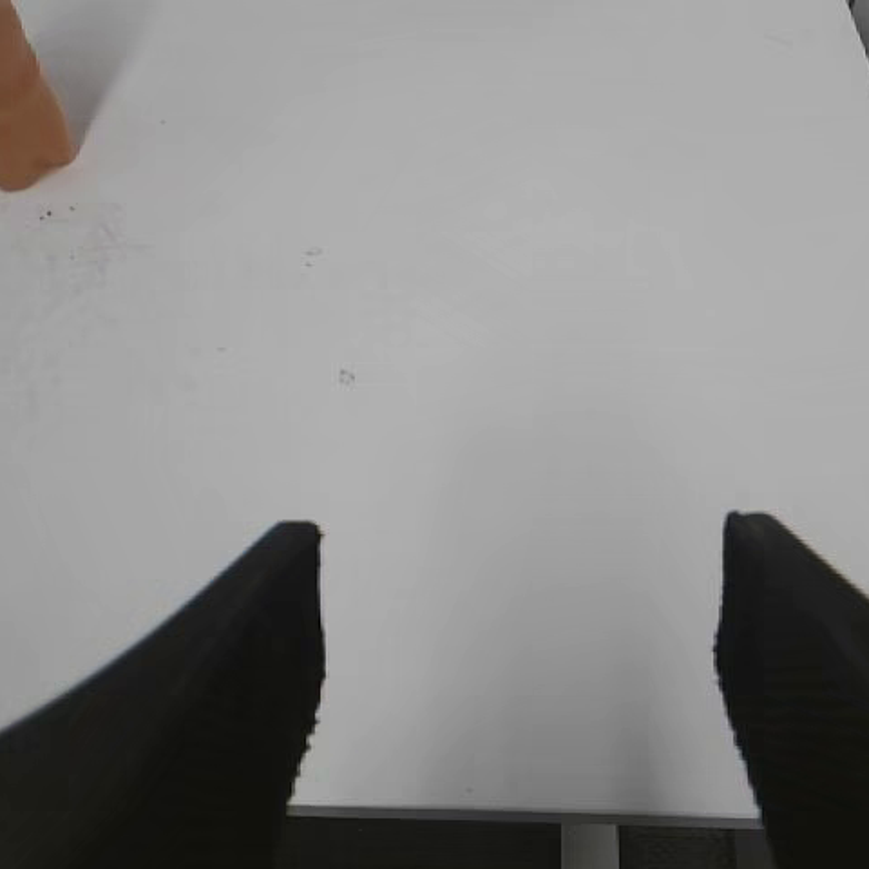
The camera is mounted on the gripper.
L/R of the bottle near (11, 134) w.r.t. gripper - Left.
the bottle near (11, 134) ahead of fingertips along the approach axis - 0.370 m.
